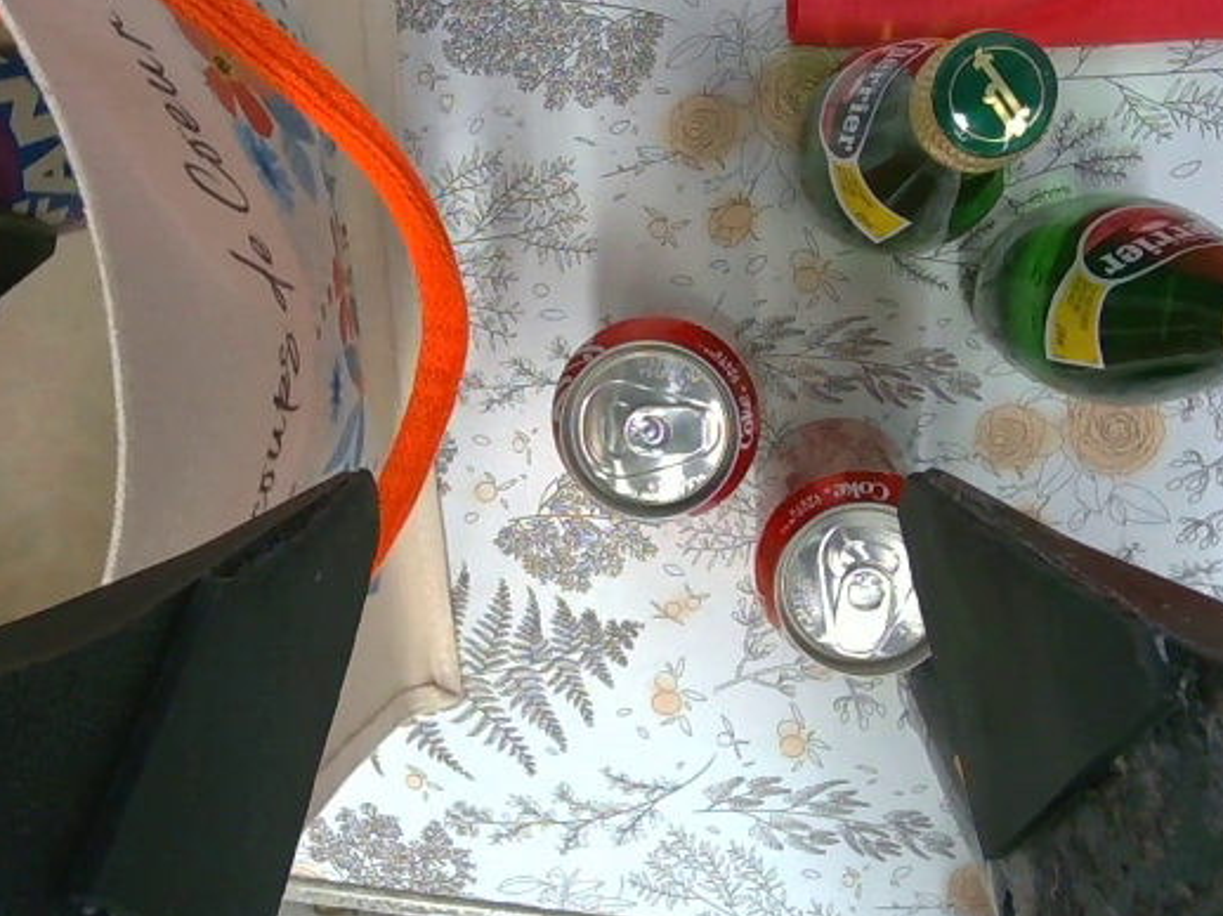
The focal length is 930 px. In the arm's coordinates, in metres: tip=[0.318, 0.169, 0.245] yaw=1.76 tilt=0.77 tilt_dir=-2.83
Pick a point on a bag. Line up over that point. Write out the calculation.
Bag: at (201, 360)
Going straight down, the gripper lands at: (693, 386)
Error right in the image ~ -0.092 m
Error up in the image ~ 0.017 m
Image right, in the arm's axes = (cos(yaw), sin(yaw)) = (cos(1.76), sin(1.76)) = (-0.188, 0.982)
Image up, in the arm's axes = (-sin(yaw), cos(yaw)) = (-0.982, -0.188)
Move = error right * image right + error up * image up = -0.092 * (-0.188, 0.982) + 0.017 * (-0.982, -0.188) = (0.001, -0.094) m
Target = tip + move = (0.318, 0.169) + (0.001, -0.094) = (0.319, 0.075) m
Distance to move = sqrt(0.001**2 + (-0.094)**2) = 0.094 m
Already lined up (within 0.02 m)? 0.094 >= 0.02, so no
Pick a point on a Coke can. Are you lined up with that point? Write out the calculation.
Coke can: at (652, 407)
Going straight down, the gripper lands at: (693, 386)
Error right in the image ~ -0.011 m
Error up in the image ~ -0.006 m
Image right, in the arm's axes = (cos(yaw), sin(yaw)) = (cos(1.76), sin(1.76)) = (-0.188, 0.982)
Image up, in the arm's axes = (-sin(yaw), cos(yaw)) = (-0.982, -0.188)
Move = error right * image right + error up * image up = -0.011 * (-0.188, 0.982) + (-0.006) * (-0.982, -0.188) = (0.008, -0.010) m
Target = tip + move = (0.318, 0.169) + (0.008, -0.010) = (0.326, 0.159) m
Distance to move = sqrt(0.008**2 + (-0.010)**2) = 0.013 m
Lined up (within 0.02 m)? 0.013 < 0.02, so yes
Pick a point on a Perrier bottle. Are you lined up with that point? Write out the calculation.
Perrier bottle: at (1115, 298)
Going straight down, the gripper lands at: (693, 386)
Error right in the image ~ 0.113 m
Error up in the image ~ 0.027 m
Image right, in the arm's axes = (cos(yaw), sin(yaw)) = (cos(1.76), sin(1.76)) = (-0.188, 0.982)
Image up, in the arm's axes = (-sin(yaw), cos(yaw)) = (-0.982, -0.188)
Move = error right * image right + error up * image up = 0.113 * (-0.188, 0.982) + 0.027 * (-0.982, -0.188) = (-0.048, 0.106) m
Target = tip + move = (0.318, 0.169) + (-0.048, 0.106) = (0.270, 0.275) m
Distance to move = sqrt((-0.048)**2 + 0.106**2) = 0.116 m
Lined up (within 0.02 m)? 0.116 >= 0.02, so no
